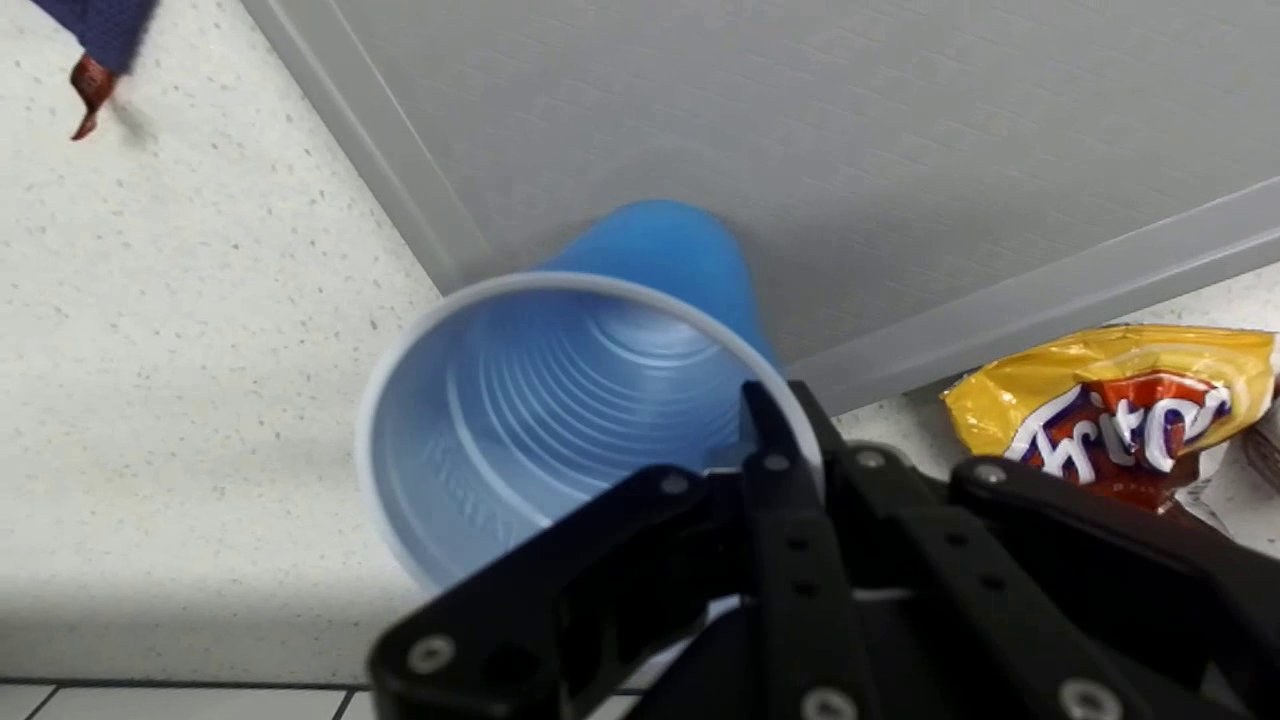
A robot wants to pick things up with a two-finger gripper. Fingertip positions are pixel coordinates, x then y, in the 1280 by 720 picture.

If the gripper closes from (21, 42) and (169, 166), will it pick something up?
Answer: Yes

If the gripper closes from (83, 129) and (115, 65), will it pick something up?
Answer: Yes

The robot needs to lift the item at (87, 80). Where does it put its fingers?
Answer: [[70, 126], [141, 64]]

